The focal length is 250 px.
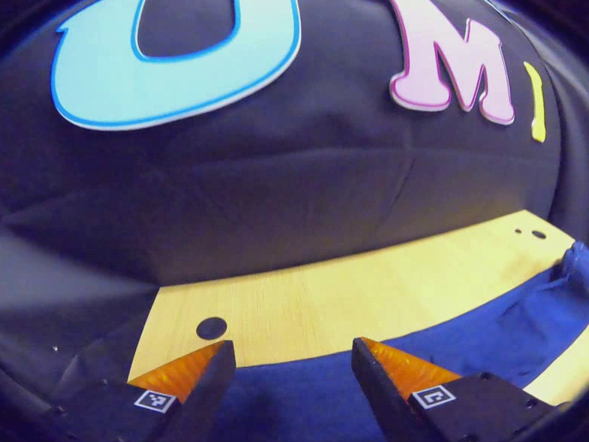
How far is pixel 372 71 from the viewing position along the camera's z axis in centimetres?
23.3

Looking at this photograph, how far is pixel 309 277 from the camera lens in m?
0.424

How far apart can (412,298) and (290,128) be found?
1.132 feet

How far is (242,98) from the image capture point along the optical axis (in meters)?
0.220

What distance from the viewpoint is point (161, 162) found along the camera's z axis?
0.247m

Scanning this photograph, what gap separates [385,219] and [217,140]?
324 mm

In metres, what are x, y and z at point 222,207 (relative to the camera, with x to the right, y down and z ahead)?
(-0.099, -0.021, 0.320)

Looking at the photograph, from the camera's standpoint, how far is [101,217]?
0.268 meters

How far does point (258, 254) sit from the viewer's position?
0.407 metres

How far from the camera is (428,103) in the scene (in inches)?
10.55

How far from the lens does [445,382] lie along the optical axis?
6.5cm

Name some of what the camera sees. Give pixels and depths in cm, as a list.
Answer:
- jeans [335, 404]: 19.5 cm

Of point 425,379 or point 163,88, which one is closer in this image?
point 425,379

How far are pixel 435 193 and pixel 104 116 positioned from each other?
20.81 inches

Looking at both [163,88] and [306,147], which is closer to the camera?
[163,88]

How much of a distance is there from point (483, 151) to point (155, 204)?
0.590m

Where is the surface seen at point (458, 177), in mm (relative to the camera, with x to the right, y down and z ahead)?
(322, -104, 386)

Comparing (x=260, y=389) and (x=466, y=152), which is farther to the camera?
(x=466, y=152)
